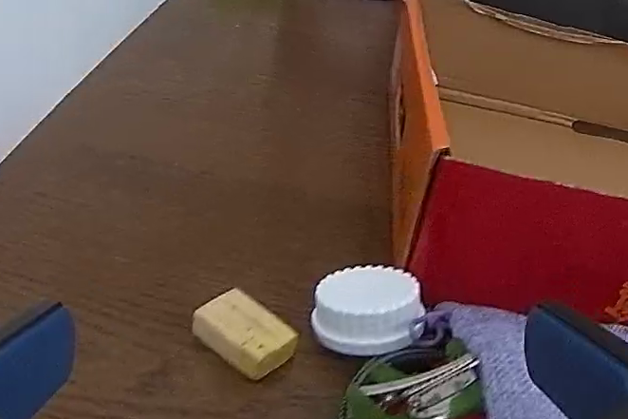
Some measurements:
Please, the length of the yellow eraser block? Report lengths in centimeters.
I make the yellow eraser block about 3.5 cm.
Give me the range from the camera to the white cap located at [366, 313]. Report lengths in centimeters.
The white cap located at [366, 313] sits about 24.2 cm away.
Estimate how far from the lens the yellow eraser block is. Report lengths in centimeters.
Approximately 23.5 cm.
